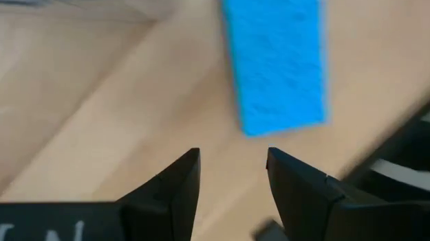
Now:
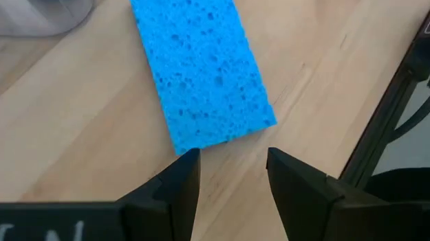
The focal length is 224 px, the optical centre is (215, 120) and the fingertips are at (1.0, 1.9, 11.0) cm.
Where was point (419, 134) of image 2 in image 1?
out of view
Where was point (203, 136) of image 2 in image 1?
[268, 126]
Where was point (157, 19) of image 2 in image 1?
[248, 18]
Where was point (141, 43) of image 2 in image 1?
[229, 36]
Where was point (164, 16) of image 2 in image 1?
[255, 15]
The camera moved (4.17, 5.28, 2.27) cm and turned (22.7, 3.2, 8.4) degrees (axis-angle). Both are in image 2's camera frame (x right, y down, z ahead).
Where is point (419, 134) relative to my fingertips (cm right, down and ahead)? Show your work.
Same point in image 1: out of view, so can't triangulate
Estimated depth ≈ 16.7 cm
Right of the camera ≈ 15.5 cm
Down from the camera ≈ 1.1 cm
From the fingertips = (right, down, depth) − fingertips = (15.5, 1.1, 16.7) − (1.0, 1.9, 11.0) = (14.5, -0.8, 5.7) cm
Between the fingers? no
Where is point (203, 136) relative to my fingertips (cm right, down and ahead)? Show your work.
Same point in image 1: (268, 126)
Lens distortion: small
Corrected for the turn = (268, 126) rotated by (-22.7, -3.2, -8.4) degrees = (266, 212)
Parallax in y = 212 − 136 = 76 px
Pixels from centre = 212 − 120 = 92 px
Depth = (focal length × move down − pixels from centre × move ahead) ÷ parallax = (224 × 5.28 − 92 × 2.27) ÷ 76 = (1182.72 − 208.84) ÷ 76 = 973.88 ÷ 76 = 12.8 cm
Right of the camera = (x − centre x) × depth ÷ focal length = (203 − 215) × 12.8 ÷ 224 = -0.7 cm
Down from the camera = (y − centre y) × depth ÷ focal length = (136 − 120) × 12.8 ÷ 224 = 0.9 cm
From the fingertips = (right, down, depth) − fingertips = (-0.7, 0.9, 12.8) − (1.0, 1.9, 11.0) = (-1.7, -1.0, 1.8) cm
Between the fingers? no
